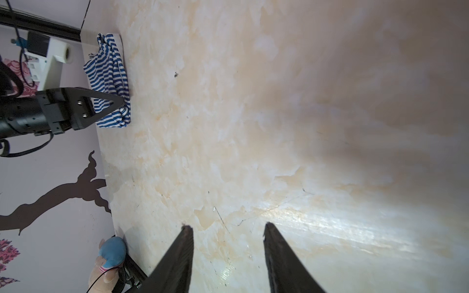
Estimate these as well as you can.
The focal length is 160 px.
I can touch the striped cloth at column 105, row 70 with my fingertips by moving twenty-seven centimetres left, five centimetres up and thirty-three centimetres forward.
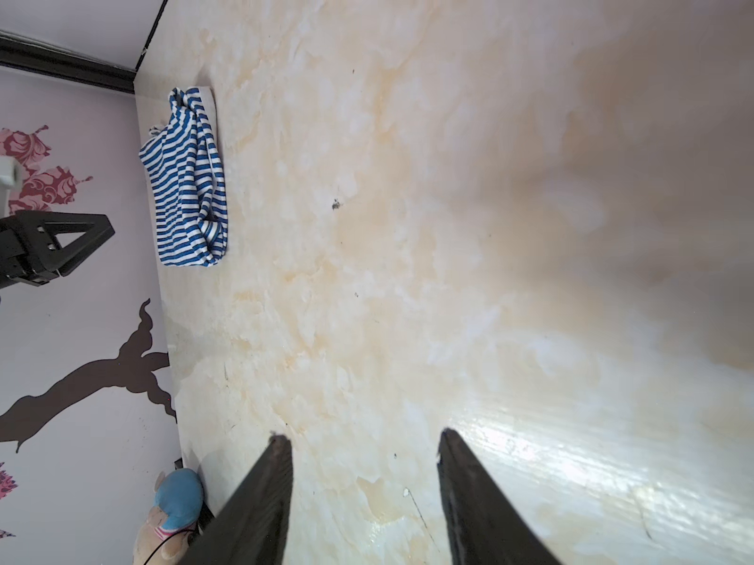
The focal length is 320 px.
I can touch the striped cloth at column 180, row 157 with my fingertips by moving twenty-one centimetres left, three centimetres up and thirty-two centimetres forward.
